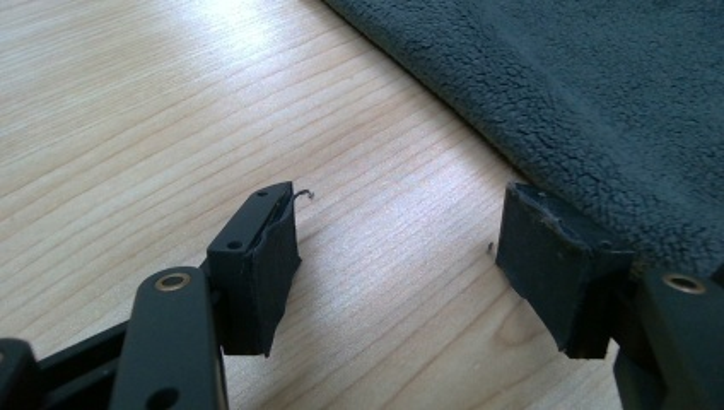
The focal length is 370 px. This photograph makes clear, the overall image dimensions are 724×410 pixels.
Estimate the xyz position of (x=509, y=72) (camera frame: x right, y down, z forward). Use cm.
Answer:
(4.7, -4.2, 11.7)

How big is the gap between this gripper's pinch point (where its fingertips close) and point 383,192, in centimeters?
1.0

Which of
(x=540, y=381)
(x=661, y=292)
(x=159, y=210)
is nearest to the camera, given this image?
(x=661, y=292)

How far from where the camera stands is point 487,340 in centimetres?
9.8

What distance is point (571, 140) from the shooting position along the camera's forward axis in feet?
0.331

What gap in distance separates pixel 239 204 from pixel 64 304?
54 millimetres

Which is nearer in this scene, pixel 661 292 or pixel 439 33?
pixel 661 292

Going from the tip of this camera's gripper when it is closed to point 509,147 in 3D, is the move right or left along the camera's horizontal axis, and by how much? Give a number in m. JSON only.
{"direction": "right", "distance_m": 0.036}

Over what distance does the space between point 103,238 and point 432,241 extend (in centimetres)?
9.9

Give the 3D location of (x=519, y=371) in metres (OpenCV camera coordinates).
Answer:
(0.040, 0.042, 0.094)

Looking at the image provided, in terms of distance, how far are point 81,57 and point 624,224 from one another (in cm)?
19.7

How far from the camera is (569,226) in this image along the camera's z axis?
0.232 feet

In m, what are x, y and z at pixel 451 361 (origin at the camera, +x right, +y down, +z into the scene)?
(0.023, 0.040, 0.095)

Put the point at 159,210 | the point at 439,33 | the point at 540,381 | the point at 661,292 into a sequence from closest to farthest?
the point at 661,292
the point at 540,381
the point at 159,210
the point at 439,33

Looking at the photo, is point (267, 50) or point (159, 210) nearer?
point (159, 210)

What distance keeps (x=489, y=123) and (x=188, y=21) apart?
132mm

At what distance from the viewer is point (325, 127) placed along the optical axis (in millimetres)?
131

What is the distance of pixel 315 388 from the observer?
3.64 inches

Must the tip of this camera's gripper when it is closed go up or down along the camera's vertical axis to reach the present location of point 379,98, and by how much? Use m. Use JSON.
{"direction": "up", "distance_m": 0.041}

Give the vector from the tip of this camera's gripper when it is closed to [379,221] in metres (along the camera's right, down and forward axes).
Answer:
(-0.004, 0.003, 0.002)

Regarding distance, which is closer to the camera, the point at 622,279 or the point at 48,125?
the point at 622,279

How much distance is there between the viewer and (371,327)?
0.099 metres

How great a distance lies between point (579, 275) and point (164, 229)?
0.360 feet

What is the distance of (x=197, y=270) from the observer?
6.8cm

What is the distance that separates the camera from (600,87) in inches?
4.87

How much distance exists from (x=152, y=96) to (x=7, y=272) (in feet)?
0.236

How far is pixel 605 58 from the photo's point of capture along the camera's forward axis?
0.134 m
